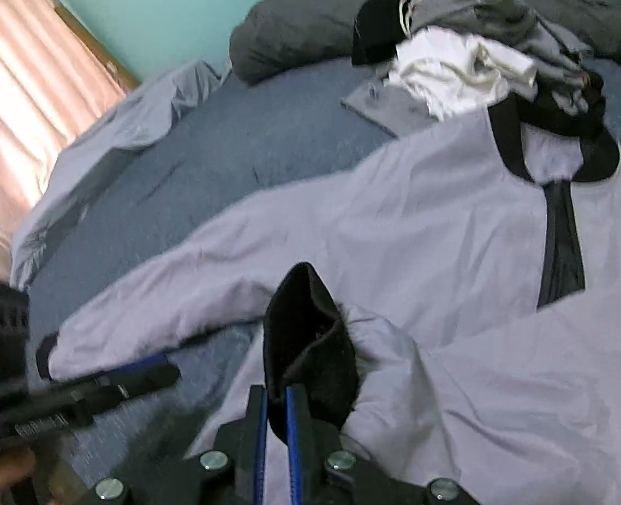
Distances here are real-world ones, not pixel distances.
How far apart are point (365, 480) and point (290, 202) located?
35.5 cm

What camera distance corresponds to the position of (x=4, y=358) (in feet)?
0.464

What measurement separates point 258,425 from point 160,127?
1.204 meters

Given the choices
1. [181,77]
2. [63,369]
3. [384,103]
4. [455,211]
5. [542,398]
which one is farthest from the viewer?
[181,77]

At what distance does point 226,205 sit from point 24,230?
770 millimetres

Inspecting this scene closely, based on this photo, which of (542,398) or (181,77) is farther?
(181,77)

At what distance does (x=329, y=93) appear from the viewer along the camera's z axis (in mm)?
681

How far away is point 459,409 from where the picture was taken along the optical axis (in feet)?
0.630

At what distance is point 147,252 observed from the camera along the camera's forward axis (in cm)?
52.6

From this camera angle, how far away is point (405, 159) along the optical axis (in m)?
0.359

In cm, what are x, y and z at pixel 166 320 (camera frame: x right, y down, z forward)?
(-16.2, 7.4, 34.6)

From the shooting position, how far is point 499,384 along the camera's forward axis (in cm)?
19.1

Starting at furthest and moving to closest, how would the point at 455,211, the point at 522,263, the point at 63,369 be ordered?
the point at 63,369, the point at 455,211, the point at 522,263

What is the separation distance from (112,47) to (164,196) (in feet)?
5.089

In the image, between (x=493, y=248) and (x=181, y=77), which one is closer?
(x=493, y=248)

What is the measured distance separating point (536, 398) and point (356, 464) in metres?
0.179

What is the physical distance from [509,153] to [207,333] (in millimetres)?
404

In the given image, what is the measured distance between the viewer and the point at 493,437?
0.554ft

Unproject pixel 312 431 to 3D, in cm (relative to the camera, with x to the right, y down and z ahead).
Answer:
(0.1, 5.0, 8.6)

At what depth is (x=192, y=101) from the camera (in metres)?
1.170

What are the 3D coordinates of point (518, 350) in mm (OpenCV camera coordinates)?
(151, 62, 199)

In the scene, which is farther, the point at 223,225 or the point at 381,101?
the point at 381,101

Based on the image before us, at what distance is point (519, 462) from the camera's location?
14.9cm
